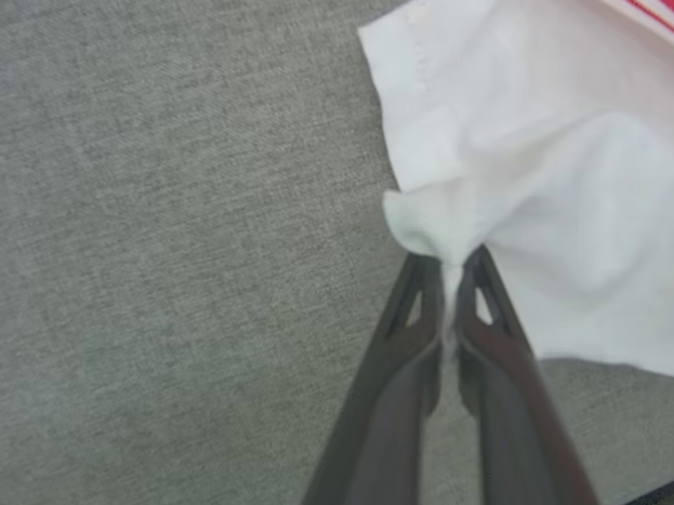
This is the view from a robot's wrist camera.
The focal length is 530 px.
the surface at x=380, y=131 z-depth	13.1cm
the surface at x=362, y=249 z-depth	13.2cm
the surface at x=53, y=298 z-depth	13.1cm
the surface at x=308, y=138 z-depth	12.9cm
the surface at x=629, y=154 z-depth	12.0cm
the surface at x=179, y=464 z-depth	13.7cm
